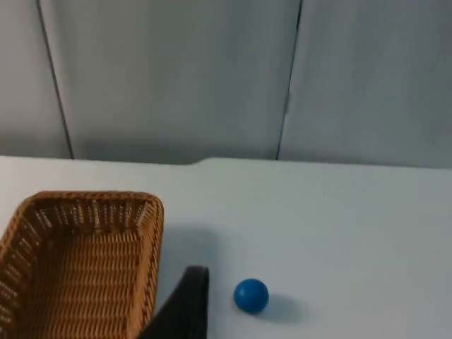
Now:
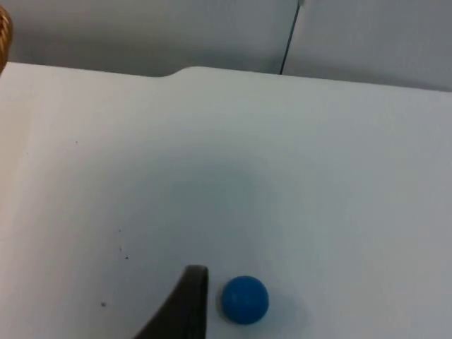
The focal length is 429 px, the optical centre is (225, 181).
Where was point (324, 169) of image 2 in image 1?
[309, 219]
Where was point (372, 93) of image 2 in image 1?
[345, 171]
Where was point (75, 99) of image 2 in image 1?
[128, 177]
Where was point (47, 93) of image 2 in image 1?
[108, 173]
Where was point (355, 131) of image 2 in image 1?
[332, 195]
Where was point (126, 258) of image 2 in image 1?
[164, 275]
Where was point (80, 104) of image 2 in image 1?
[131, 180]
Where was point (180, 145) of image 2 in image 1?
[202, 205]
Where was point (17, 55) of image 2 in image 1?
[84, 153]
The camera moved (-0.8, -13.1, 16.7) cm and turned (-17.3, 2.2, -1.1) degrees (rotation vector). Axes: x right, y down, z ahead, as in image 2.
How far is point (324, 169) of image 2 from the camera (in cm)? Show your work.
In image 1: (309, 219)
Lens distortion: small
Corrected for the turn = (309, 219) rotated by (17.3, -2.2, 1.1) degrees = (294, 90)
Disparity in y = 90 - 169 = -79 px
Pixels from centre = 90 - 181 = -91 px
Depth = (focal length * move down - pixels from centre * move ahead) / disparity = (429 * (-13.1) - (-91) * 16.7) / (-79) = (-5619.9 - (-1519.7)) / (-79) = -4100.2 / (-79) = 51.9 cm
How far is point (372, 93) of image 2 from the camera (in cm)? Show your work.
In image 1: (345, 171)
Lens distortion: small
Corrected for the turn = (345, 171) rotated by (17.3, -2.2, 1.1) degrees = (335, 39)
Disparity in y = 39 - 93 = -54 px
Pixels from centre = 39 - 181 = -142 px
Depth = (focal length * move down - pixels from centre * move ahead) / disparity = (429 * (-13.1) - (-142) * 16.7) / (-54) = (-5619.9 - (-2371.4)) / (-54) = -3248.5 / (-54) = 60.2 cm
